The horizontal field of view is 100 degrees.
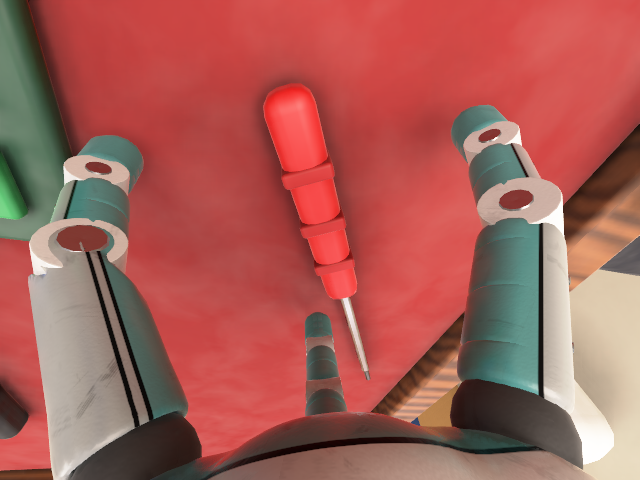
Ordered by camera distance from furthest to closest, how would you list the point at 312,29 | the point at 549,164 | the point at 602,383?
the point at 602,383
the point at 549,164
the point at 312,29

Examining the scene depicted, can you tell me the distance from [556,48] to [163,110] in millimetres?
175

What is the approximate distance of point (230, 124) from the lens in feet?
0.407

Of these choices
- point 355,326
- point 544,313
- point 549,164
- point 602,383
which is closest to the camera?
point 544,313

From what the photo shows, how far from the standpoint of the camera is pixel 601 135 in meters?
0.145

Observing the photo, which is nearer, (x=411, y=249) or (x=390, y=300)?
(x=411, y=249)

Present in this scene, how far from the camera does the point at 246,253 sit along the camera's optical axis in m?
0.173

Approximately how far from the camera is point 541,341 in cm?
4.8

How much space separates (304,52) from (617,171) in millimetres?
186

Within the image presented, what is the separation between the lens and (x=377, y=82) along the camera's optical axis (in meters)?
0.119

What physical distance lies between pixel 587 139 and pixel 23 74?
25.8cm

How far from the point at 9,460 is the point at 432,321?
57.2cm

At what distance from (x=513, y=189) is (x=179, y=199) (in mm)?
148

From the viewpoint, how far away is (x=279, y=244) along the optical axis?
0.561ft

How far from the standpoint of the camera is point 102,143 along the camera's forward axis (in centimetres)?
9.4

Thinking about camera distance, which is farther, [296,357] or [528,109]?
[296,357]

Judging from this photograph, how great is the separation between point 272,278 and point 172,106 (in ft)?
0.382

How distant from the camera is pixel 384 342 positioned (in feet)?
0.848

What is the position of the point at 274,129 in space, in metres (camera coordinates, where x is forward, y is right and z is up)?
(0.108, -0.018, 0.045)

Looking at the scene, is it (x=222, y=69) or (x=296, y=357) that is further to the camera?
(x=296, y=357)

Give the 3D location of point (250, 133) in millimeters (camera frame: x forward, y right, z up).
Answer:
(127, -33, 51)

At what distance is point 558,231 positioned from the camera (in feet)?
0.201

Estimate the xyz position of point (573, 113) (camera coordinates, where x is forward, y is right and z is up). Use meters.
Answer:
(0.136, 0.129, 0.064)
